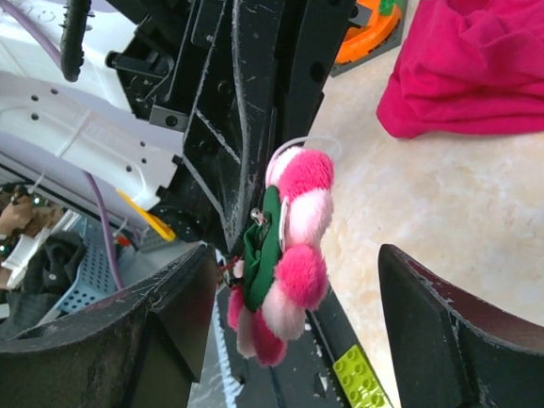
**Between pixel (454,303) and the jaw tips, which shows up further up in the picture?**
the jaw tips

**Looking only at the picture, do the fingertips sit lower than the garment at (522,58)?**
yes

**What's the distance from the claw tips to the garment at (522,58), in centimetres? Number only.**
29.6

